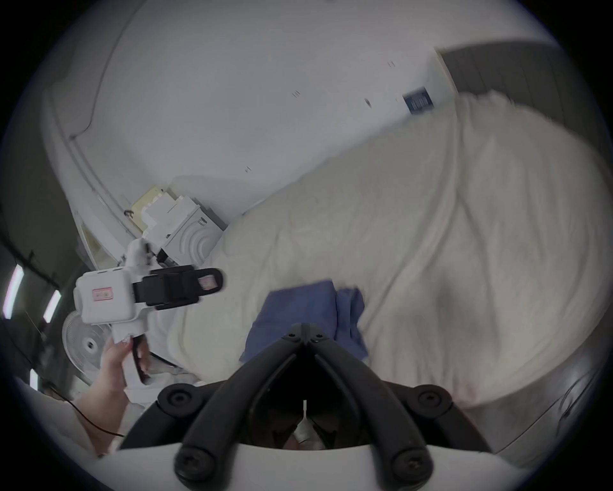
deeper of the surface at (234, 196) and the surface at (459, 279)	surface at (234, 196)
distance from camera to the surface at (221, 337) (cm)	47.0
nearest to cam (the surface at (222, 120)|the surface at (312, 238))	surface at (312, 238)
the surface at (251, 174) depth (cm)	129.9
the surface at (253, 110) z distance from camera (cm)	95.5
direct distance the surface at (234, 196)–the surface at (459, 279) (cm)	159.5
